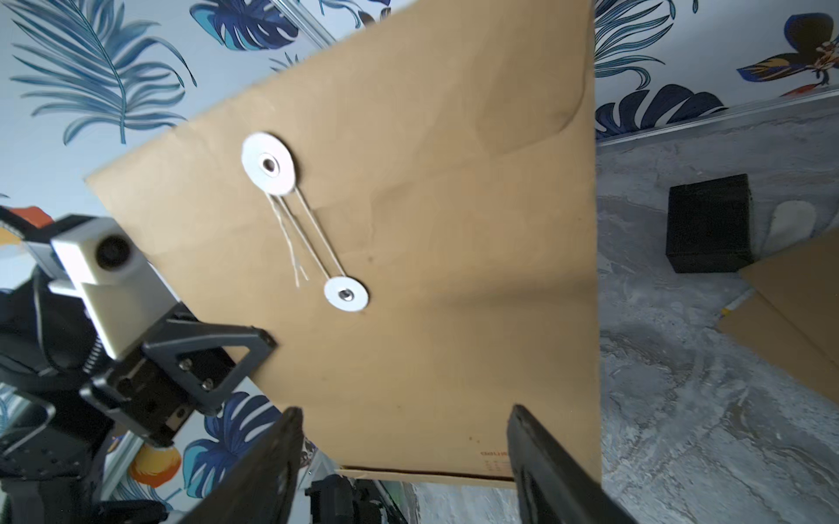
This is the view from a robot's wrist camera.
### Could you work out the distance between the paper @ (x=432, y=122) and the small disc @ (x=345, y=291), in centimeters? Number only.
9

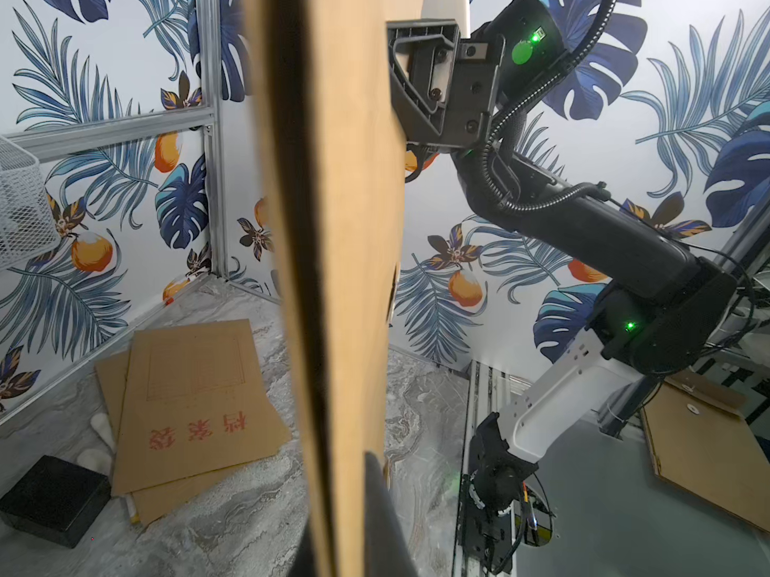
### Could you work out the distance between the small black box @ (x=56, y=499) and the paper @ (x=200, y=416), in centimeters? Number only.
20

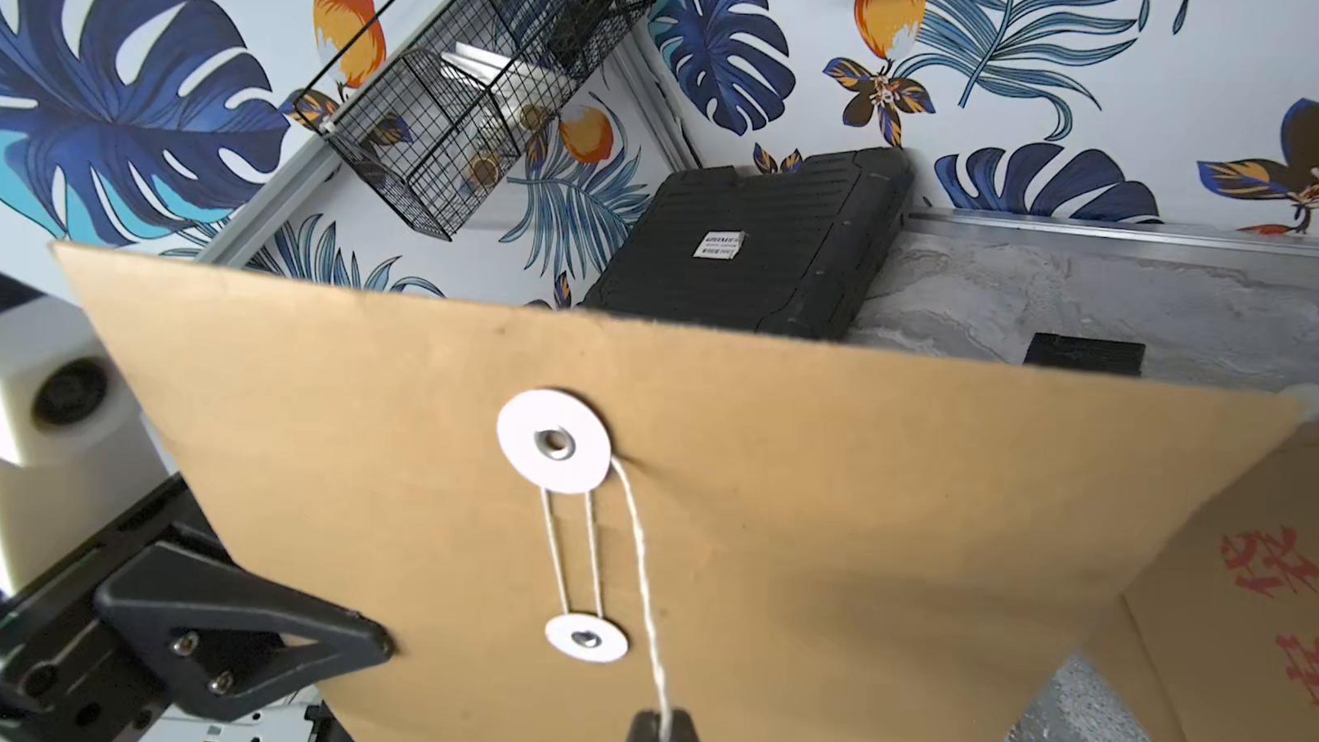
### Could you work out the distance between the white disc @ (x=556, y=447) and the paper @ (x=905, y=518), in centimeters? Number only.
7

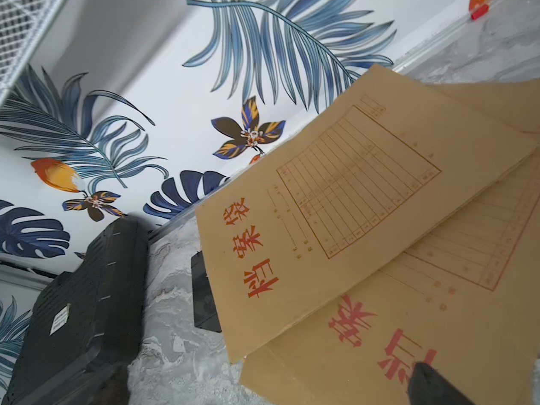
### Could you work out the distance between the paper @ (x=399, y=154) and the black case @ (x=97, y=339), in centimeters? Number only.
50

